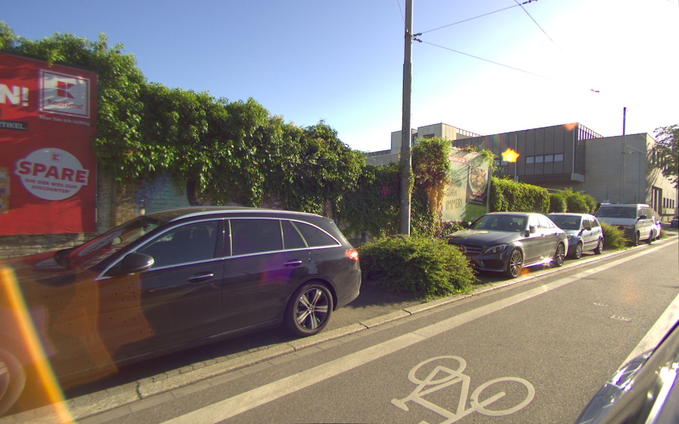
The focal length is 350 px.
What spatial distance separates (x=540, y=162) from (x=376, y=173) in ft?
171

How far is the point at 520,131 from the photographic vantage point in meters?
55.0

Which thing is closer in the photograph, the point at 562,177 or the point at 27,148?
the point at 27,148

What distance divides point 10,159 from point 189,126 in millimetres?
2591

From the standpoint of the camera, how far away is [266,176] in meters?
7.84

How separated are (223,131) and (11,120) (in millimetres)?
3206

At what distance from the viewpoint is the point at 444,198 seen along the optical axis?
1241 centimetres

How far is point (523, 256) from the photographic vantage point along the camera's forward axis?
7939 mm

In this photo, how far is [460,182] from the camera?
1333 cm

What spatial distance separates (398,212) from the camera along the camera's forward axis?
1088 centimetres

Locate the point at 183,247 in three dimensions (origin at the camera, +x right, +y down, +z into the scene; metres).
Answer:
(-2.04, 0.52, 4.72)

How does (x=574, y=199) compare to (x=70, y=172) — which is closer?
(x=70, y=172)

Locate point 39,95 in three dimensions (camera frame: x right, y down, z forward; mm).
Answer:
(-4510, -1655, 5366)

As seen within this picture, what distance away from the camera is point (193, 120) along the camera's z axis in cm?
672

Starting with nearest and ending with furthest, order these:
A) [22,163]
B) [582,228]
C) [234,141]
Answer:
1. [22,163]
2. [234,141]
3. [582,228]

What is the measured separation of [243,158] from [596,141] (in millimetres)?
59126

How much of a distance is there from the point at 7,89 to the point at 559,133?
195 feet

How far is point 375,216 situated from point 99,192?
6692 mm

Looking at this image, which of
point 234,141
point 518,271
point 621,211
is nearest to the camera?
point 234,141

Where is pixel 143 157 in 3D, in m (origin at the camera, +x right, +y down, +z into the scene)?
(-3.30, -0.84, 6.06)

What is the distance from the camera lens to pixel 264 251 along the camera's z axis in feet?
13.2

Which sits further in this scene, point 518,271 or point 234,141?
point 518,271

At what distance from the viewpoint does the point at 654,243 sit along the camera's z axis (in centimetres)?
1705
